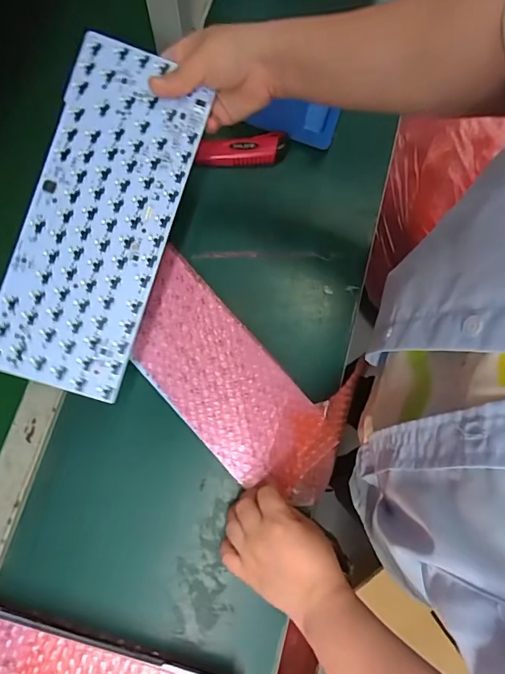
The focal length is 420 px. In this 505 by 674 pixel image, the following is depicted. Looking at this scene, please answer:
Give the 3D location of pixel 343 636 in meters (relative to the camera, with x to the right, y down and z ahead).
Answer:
(0.071, 0.234, 0.319)

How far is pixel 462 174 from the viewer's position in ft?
3.121

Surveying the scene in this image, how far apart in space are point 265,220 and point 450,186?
0.623 m

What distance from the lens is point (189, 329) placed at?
0.488 meters

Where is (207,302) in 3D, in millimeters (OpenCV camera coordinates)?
(-53, -40, 494)

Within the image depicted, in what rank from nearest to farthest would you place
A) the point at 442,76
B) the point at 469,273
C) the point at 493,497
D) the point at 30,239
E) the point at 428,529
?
the point at 493,497, the point at 428,529, the point at 469,273, the point at 442,76, the point at 30,239

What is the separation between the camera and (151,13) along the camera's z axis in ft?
1.676

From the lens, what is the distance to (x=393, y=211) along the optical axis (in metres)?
1.109

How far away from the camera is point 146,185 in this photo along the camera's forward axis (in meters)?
0.381

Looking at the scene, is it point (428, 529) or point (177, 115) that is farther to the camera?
point (177, 115)

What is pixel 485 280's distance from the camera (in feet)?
0.690

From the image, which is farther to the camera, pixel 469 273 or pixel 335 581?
pixel 335 581

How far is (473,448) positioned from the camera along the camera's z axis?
0.625 ft

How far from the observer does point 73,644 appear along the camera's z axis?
1.258 ft

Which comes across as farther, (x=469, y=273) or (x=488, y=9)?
(x=488, y=9)

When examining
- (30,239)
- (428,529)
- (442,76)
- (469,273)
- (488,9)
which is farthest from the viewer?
(30,239)

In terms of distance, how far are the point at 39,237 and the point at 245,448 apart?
291 mm

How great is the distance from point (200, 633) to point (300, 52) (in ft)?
1.831

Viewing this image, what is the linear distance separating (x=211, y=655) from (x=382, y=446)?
312 millimetres

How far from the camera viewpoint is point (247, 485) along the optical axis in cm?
44.9

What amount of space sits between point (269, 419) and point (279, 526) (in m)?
0.120

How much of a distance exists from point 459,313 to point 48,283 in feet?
1.074

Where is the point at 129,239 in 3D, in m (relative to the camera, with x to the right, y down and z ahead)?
(-0.110, -0.088, 0.377)
